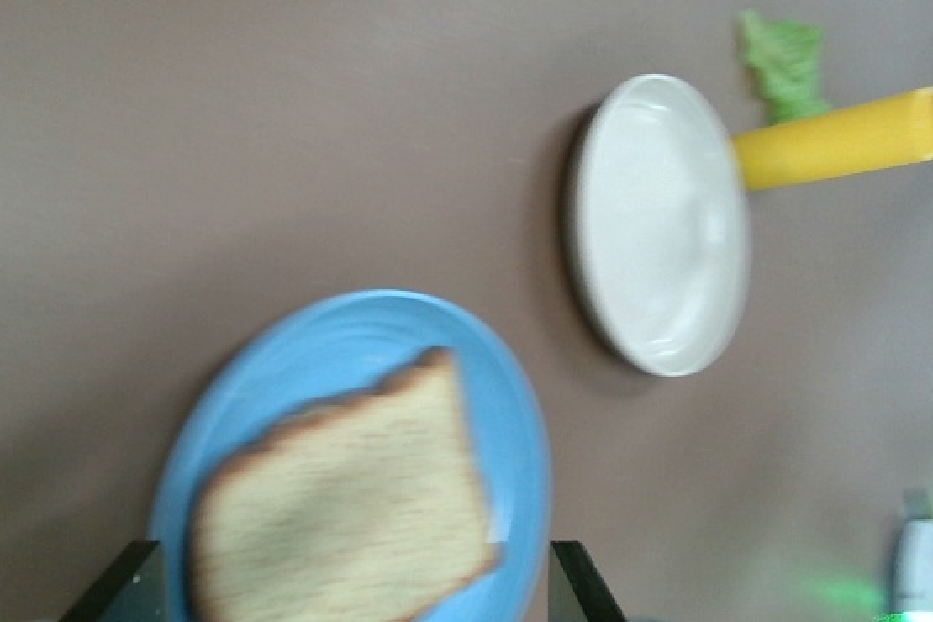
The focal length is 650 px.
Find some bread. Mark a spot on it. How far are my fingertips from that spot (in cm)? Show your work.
Where the fingertips would meet: pixel (359, 554), depth ≈ 16.4 cm
Bread: pixel (337, 528), depth ≈ 26.9 cm
Ahead = object depth - fingertip depth = 26.9 - 16.4 = 10.5 cm
Right of the fingertips ≈ -1.6 cm
Down from the fingertips ≈ 2.9 cm
Distance = √(ahead² + right² + down²) = √(10.5² + (-1.6)² + 2.9²) = 11.0 cm
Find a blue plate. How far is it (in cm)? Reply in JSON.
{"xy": [345, 342], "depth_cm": 29.7}
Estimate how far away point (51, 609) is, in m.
0.229
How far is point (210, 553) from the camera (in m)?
0.240
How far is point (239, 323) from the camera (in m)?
0.275
